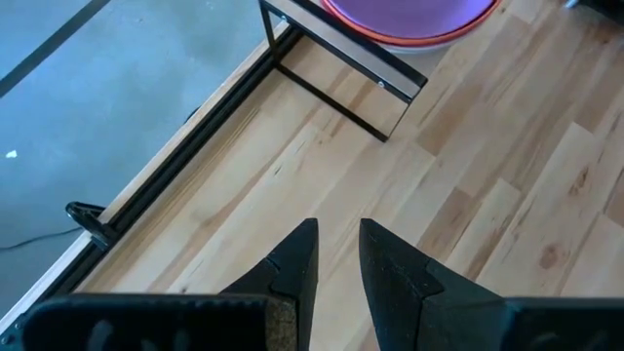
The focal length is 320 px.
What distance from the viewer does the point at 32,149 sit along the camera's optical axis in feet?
4.488

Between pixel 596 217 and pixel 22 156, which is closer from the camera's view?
pixel 596 217

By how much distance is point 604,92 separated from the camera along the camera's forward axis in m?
0.483

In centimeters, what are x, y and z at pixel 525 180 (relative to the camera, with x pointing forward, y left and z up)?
(44.8, -30.3, -0.4)

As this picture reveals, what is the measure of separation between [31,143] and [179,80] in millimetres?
696

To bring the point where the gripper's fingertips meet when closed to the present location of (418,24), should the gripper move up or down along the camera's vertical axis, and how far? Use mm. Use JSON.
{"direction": "up", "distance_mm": 165}

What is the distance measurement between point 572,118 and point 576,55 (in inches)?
4.47

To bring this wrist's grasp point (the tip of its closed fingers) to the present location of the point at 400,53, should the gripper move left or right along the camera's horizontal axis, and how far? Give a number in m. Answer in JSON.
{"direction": "right", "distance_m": 0.071}

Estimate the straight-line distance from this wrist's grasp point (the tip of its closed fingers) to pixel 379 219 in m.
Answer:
0.336

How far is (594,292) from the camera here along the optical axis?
1.349 ft

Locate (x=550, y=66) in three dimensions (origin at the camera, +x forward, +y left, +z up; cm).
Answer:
(49.4, -37.5, 17.6)

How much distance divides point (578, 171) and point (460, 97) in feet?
0.646

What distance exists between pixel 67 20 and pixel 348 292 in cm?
191.4

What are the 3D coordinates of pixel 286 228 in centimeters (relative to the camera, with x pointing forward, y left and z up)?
(43.0, 3.8, -6.9)

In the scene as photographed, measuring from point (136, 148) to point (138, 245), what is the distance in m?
1.110

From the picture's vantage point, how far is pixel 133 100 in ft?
4.676

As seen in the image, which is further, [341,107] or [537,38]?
[537,38]

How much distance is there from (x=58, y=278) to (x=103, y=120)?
1245mm

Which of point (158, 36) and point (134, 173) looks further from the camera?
point (158, 36)

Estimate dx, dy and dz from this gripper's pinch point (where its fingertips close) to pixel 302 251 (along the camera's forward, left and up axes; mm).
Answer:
(-31, 13, 1)

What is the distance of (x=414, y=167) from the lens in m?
0.452

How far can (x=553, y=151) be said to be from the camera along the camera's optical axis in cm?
45.9

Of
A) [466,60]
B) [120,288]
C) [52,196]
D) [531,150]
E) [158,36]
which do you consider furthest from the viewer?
[158,36]

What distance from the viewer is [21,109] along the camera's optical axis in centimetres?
141.4

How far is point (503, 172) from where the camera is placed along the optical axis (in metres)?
0.451

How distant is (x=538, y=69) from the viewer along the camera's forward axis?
493mm

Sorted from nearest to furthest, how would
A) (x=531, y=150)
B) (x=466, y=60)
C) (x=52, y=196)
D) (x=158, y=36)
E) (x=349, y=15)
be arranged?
(x=349, y=15), (x=531, y=150), (x=466, y=60), (x=52, y=196), (x=158, y=36)
